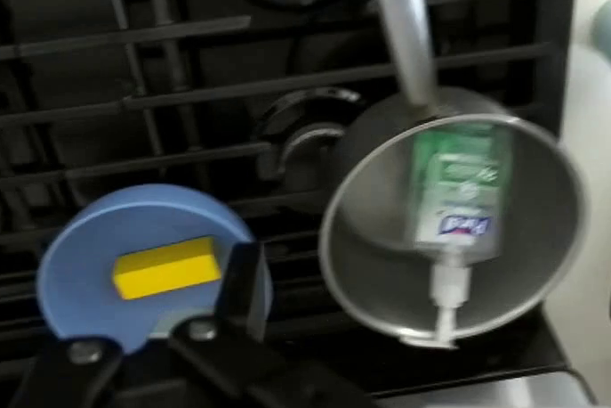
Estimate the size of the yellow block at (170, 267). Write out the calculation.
Real size ≈ 8.5 cm
Endpoints: (113, 281), (215, 257)
Apparent size = √((215 − 113)² + (281 − 257)²) = 105 px
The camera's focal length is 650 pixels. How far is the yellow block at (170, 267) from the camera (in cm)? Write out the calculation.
Depth = focal length × real size ÷ apparent size = 650 × 8.5 ÷ 105 = 52.6 cm
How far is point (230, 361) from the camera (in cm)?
10.6
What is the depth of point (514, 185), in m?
0.50
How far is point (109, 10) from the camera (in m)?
0.48
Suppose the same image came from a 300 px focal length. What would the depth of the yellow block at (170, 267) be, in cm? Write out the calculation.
Depth = focal length × real size ÷ apparent size = 300 × 8.5 ÷ 105 = 24.3 cm
